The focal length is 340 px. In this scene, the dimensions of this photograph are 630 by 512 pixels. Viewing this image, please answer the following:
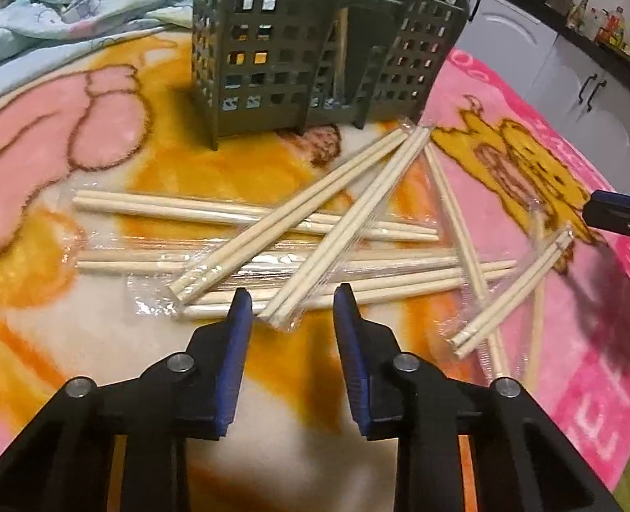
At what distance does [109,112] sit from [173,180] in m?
0.083

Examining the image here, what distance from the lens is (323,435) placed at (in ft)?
0.376

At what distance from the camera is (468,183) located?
0.230 m

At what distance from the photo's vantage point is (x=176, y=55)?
23.8 cm

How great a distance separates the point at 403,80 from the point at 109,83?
219 mm

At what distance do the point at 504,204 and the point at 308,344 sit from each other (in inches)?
7.45

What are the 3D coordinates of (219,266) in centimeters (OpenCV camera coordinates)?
(-3.8, 0.4, 13.2)

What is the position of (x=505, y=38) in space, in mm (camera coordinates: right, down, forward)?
(804, -845, 1024)

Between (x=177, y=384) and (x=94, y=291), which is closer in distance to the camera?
(x=177, y=384)

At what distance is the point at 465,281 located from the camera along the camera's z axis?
165 millimetres

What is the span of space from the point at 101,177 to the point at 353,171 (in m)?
0.140

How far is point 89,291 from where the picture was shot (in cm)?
11.9

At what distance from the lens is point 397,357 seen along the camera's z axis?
8.0 centimetres

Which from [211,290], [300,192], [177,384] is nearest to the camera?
[177,384]

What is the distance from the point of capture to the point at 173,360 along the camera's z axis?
0.075m

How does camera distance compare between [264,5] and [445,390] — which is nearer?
[445,390]

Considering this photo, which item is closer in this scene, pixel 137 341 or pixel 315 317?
pixel 137 341

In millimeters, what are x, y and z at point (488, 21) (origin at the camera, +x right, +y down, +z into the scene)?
(726, -899, 1000)

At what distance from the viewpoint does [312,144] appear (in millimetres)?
207

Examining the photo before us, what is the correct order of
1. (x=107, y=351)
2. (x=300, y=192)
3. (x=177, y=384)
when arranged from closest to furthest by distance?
(x=177, y=384), (x=107, y=351), (x=300, y=192)

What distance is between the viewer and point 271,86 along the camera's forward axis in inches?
6.85

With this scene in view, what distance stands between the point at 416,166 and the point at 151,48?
0.814ft

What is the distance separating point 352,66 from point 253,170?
3.75 inches
